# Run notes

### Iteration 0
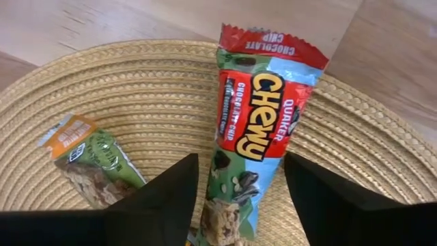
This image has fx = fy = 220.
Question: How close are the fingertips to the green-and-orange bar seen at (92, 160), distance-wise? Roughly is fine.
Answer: about 73 mm

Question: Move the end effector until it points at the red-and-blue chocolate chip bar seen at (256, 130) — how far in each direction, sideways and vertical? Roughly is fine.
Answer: 3 mm to the right / 24 mm up


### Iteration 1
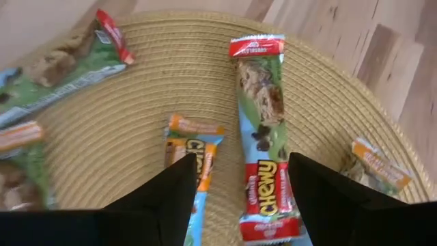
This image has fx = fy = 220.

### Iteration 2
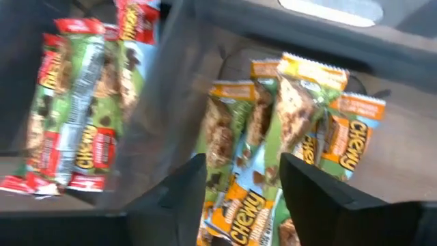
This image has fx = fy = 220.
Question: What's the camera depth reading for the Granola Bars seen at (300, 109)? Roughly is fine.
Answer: about 129 mm

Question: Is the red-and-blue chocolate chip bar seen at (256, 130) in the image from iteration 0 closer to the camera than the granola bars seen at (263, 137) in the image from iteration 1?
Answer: yes

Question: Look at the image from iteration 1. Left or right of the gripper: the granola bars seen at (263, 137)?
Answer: right

